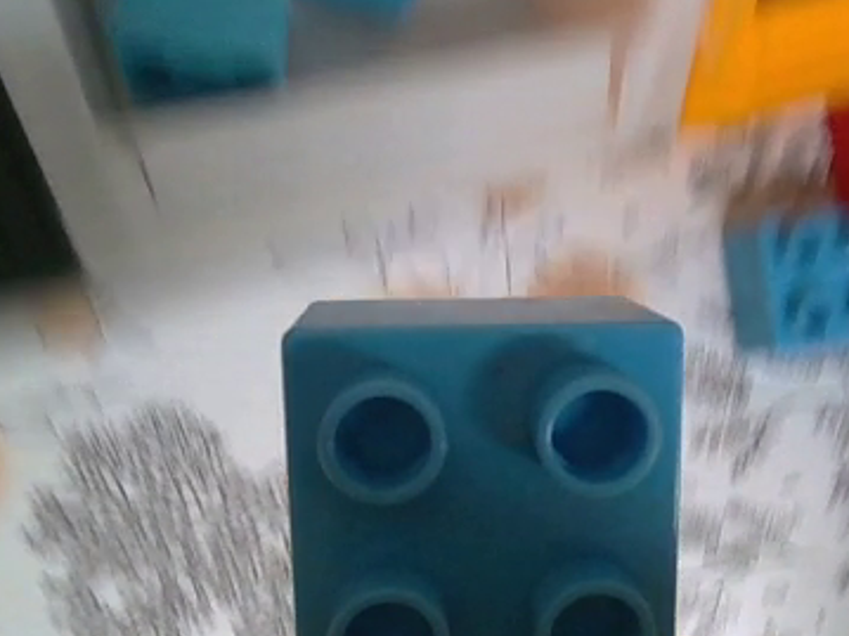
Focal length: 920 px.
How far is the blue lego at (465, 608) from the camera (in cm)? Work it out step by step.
Actual size ≈ 3.1 cm
Edges: (296, 608), (672, 608)
Apparent size = 672 − 296 = 376 px
Distance = focal length × actual size ÷ apparent size = 920 × 3.1 ÷ 376 = 7.6 cm
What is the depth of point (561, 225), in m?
0.22
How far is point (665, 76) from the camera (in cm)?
18.4
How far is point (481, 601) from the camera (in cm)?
7.5
